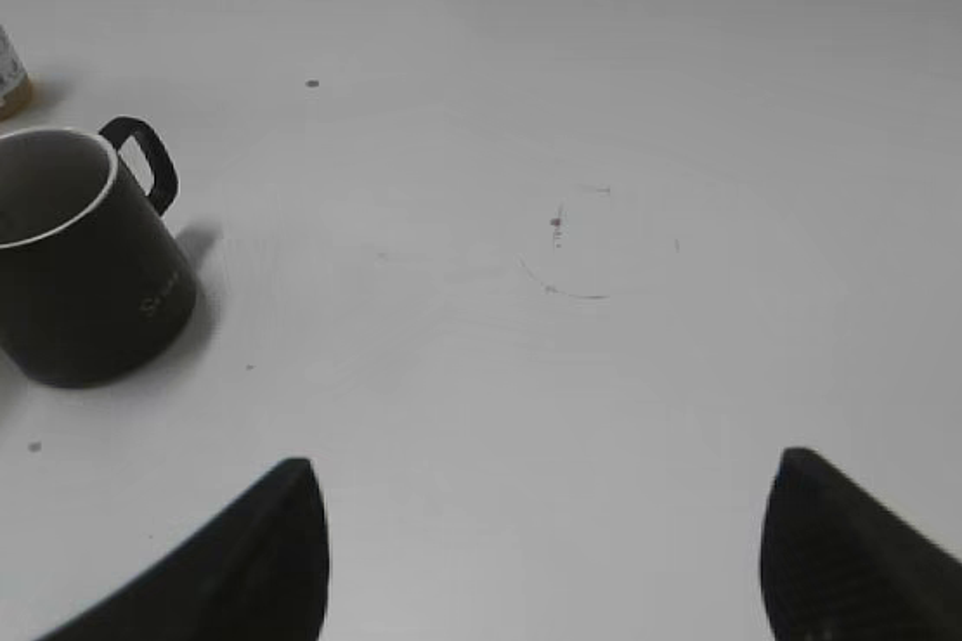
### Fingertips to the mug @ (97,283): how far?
roughly 0.311 m

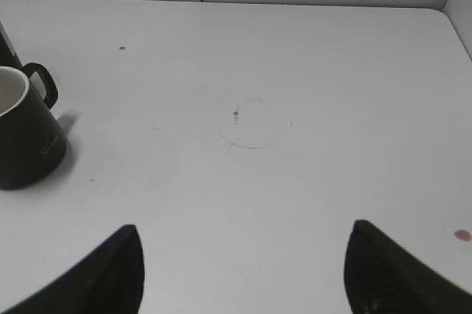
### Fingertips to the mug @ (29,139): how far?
roughly 0.320 m

